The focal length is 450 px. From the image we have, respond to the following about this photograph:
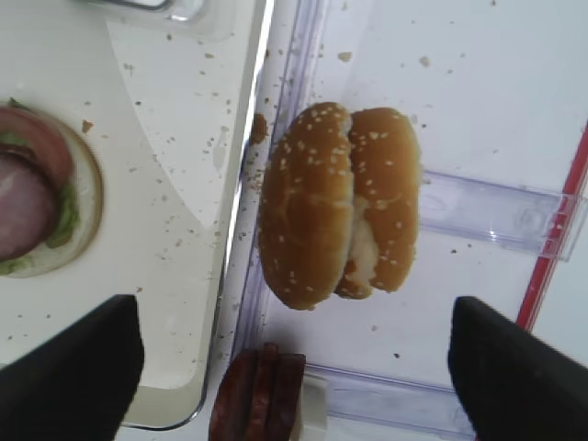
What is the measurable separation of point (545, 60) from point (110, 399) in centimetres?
25.1

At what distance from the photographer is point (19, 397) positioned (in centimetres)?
7.3

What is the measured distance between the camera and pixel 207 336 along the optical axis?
28.0 centimetres

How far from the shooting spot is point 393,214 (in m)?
0.17

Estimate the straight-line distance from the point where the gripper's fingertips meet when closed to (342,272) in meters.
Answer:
0.05

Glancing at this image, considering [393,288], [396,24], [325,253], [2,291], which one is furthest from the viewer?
[2,291]

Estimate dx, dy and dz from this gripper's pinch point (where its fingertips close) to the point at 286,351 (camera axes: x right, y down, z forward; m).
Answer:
(-0.006, 0.058, 0.164)

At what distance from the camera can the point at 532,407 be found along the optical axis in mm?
82

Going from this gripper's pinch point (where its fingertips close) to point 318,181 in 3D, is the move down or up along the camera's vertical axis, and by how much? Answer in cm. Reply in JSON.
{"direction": "up", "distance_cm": 4.2}

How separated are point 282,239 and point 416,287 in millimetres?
132

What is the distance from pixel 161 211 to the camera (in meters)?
0.26

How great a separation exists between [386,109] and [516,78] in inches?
3.89

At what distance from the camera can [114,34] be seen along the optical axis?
234mm

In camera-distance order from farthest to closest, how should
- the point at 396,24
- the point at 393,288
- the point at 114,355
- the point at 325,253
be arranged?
the point at 396,24
the point at 393,288
the point at 325,253
the point at 114,355

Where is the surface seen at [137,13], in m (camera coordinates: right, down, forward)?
(-0.081, -0.099, 0.231)

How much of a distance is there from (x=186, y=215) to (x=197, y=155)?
0.04m

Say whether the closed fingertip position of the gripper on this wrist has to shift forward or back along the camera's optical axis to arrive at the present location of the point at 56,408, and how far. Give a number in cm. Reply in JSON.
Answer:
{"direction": "back", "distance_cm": 3.8}

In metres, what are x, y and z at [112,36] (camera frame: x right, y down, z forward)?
(-0.095, -0.088, 0.234)

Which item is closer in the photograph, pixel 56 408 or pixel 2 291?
pixel 56 408

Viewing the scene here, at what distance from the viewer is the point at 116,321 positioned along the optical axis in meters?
0.10

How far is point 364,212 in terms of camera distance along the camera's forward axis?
17.6 cm

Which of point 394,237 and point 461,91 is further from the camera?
point 461,91

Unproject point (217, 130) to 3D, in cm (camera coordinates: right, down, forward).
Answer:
(-4.3, -4.2, 24.6)

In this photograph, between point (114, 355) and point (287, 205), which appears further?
point (287, 205)

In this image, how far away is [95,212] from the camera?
0.25 meters

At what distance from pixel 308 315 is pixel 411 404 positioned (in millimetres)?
92

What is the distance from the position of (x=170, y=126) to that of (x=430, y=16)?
0.15 m
